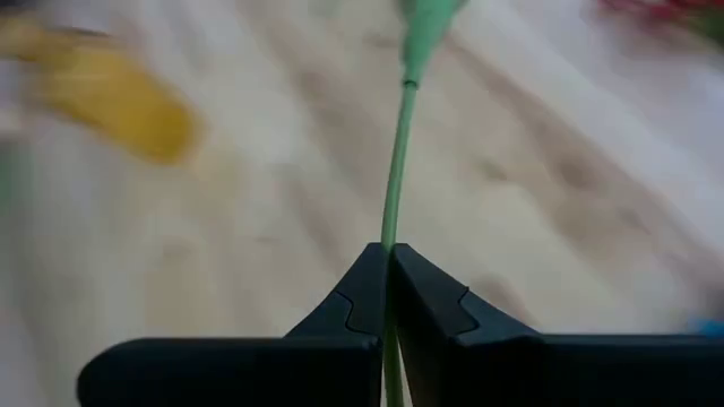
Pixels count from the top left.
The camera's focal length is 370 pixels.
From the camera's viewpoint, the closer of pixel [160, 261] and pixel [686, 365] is pixel [686, 365].
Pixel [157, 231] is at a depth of 29cm.
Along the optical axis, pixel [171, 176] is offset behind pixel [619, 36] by 5cm.
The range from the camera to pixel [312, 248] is 26cm.
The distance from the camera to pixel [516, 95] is 26cm.
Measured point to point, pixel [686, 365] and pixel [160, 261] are 32cm apart.
